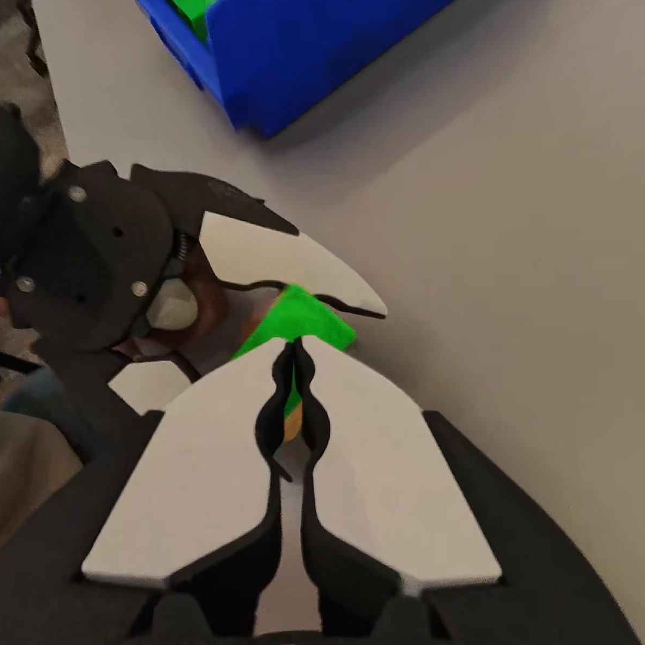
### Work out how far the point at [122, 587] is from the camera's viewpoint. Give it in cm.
5.6 centimeters.

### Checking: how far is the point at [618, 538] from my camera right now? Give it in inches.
7.6 inches.

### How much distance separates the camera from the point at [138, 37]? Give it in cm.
45.0 centimeters.

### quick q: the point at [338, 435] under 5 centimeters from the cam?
No.

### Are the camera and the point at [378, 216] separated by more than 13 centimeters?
Yes.

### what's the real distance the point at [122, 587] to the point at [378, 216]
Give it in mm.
269 millimeters.

